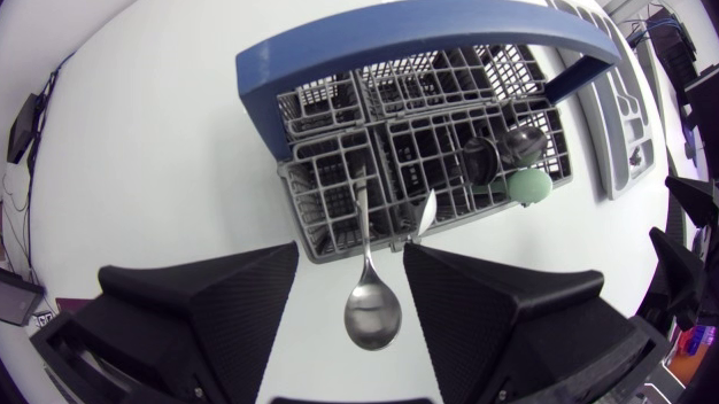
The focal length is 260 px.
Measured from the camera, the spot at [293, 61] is 6 centimeters away.
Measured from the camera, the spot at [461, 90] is 16 centimeters away.
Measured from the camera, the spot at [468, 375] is 6 centimeters away.
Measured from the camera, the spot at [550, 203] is 29 centimeters away.
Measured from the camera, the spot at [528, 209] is 29 centimeters away.
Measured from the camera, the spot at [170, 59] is 26 centimeters away.
